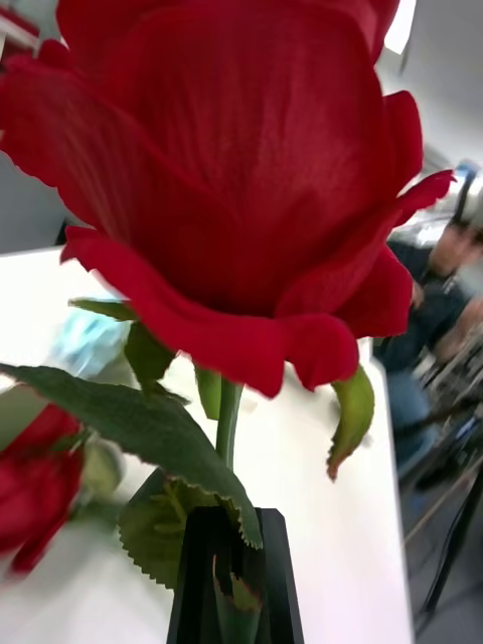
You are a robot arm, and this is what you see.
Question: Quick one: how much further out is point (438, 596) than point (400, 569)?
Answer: 0.929 m

